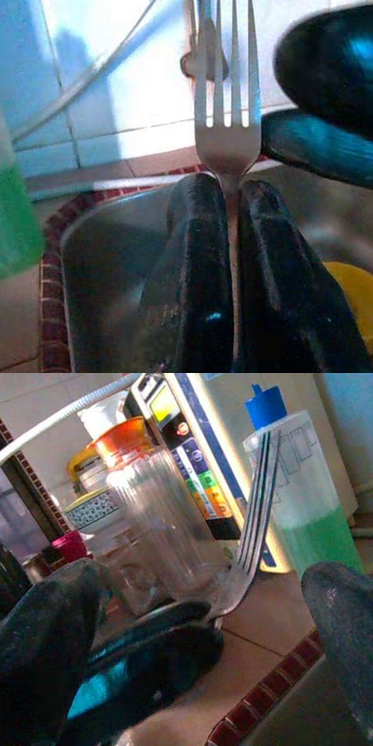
Is the silver fork @ x=228, y=144 nearer the camera than the surface at x=93, y=153, or is it the reverse? -> silver fork @ x=228, y=144
Tell me if the surface at x=96, y=71 is beyond 0.16 metres from the camera. -> Yep
Depth estimate for the surface at x=24, y=191, please. Measure in m. Just the number. -> 0.274
I want the one farther from the camera, the surface at x=254, y=92 or the surface at x=185, y=201. -> surface at x=254, y=92
For this image, is the surface at x=43, y=209 less than 0.2 metres away from the camera? -> Nope
Is the surface at x=70, y=186 less than 0.95 metres from the camera? -> Yep
